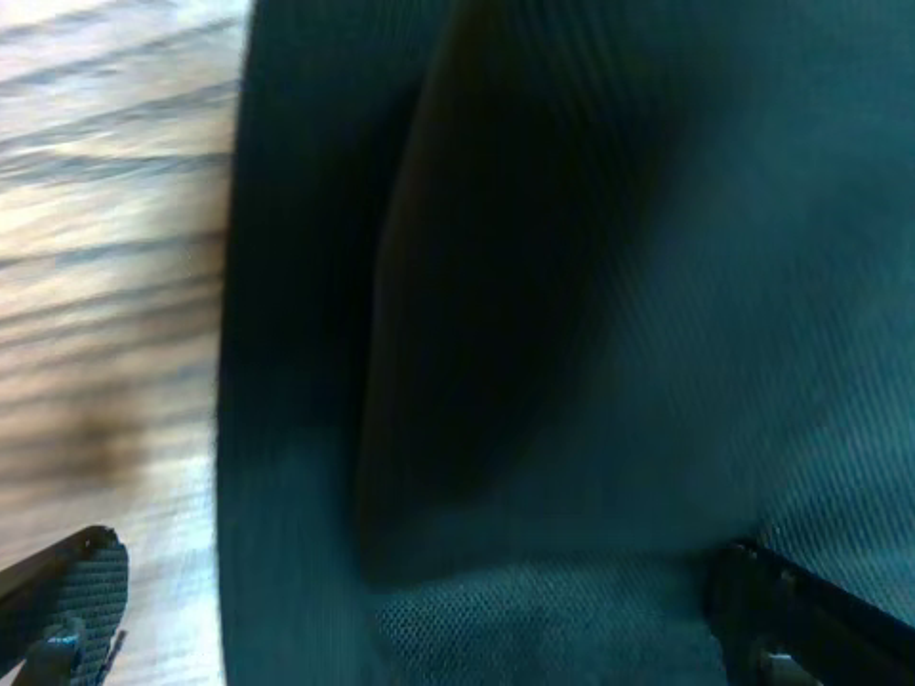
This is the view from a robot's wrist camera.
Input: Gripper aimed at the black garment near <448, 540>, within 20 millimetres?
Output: Yes
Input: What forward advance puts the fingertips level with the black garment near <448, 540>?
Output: 1.2 centimetres
